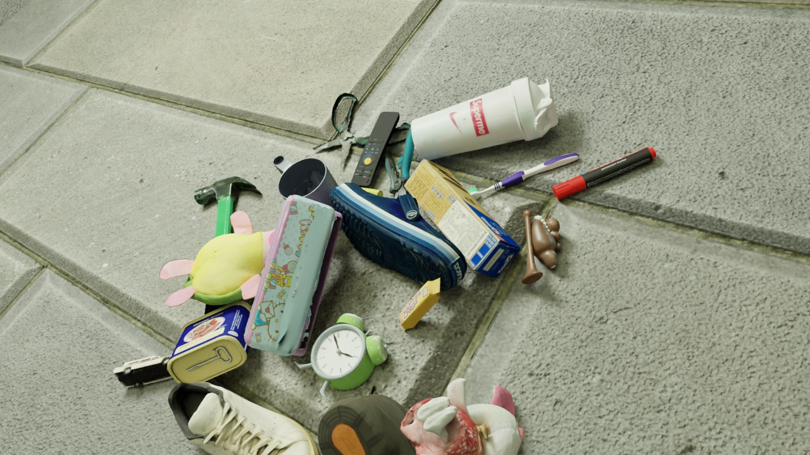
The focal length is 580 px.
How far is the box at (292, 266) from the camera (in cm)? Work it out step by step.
Edge pixels: (314, 200), (272, 353)
Real size across the view ≈ 22.1 cm
Apparent size = √((314 − 272)² + (353 − 200)²) = 159 px
Depth = focal length × real size / apparent size = 580 × 22.1 / 159 = 80.6 cm
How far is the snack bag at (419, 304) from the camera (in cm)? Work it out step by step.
Edge pixels: (440, 282), (401, 325)
Real size across the view ≈ 7.7 cm
Apparent size = √((440 − 401)² + (325 − 282)²) = 58 px
Depth = focal length × real size / apparent size = 580 × 7.7 / 58 = 77.0 cm
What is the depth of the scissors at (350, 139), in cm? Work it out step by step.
Edge pixels: (333, 104), (404, 140)
Real size across the view ≈ 14.6 cm
Apparent size = √((404 − 333)² + (140 − 104)²) = 80 px
Depth = focal length × real size / apparent size = 580 × 14.6 / 80 = 105.8 cm
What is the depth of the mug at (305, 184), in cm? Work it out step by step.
Edge pixels: (275, 167), (334, 178)
Real size across the view ≈ 9.6 cm
Apparent size = √((334 − 275)² + (178 − 167)²) = 60 px
Depth = focal length × real size / apparent size = 580 × 9.6 / 60 = 92.8 cm
